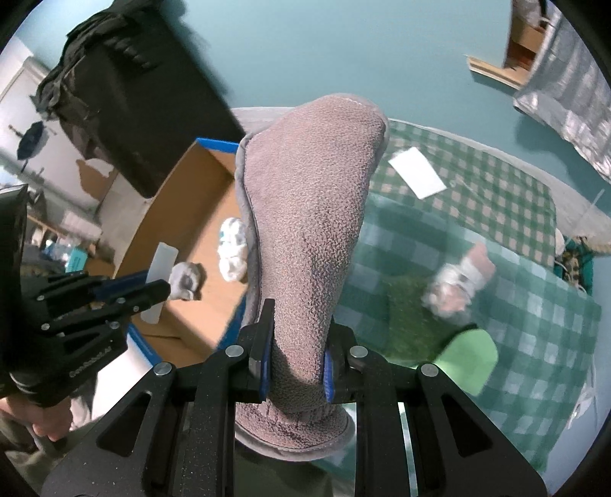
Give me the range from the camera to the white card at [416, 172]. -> 66.1 cm
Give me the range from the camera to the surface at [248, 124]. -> 109.6 cm
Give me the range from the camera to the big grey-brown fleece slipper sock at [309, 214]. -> 10.2 cm
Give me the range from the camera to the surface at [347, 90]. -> 68.0 cm
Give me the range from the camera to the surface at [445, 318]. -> 24.5 cm
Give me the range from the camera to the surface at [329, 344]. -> 8.5 cm
